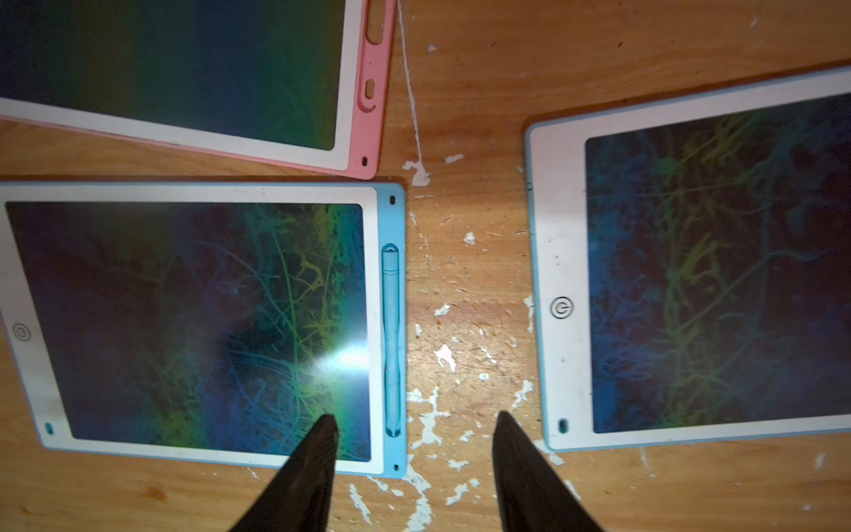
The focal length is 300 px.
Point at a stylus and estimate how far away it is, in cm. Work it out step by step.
Pixel: (388, 252)
Edge pixels: (390, 244), (392, 436)
Size in the image = sqrt((392 - 390)^2 + (436 - 244)^2) = 192 px
True size: about 12.2 cm
Distance from the camera = focal length * true size / size in the image = 300 * 12.2 / 192 = 19.1 cm
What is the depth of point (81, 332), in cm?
20.8
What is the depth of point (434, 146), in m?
0.16
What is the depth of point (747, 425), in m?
0.18
